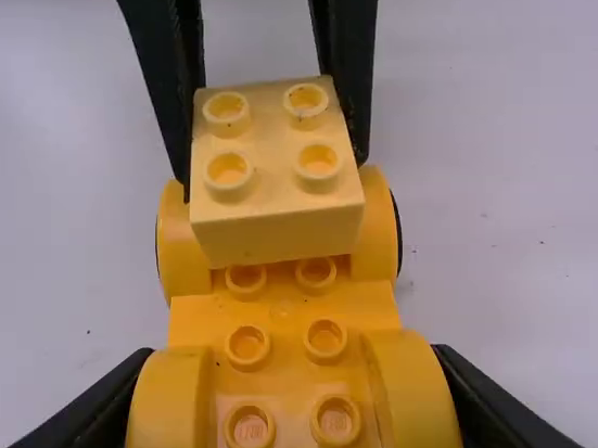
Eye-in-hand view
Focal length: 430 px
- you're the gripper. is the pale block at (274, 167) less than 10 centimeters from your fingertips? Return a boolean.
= true
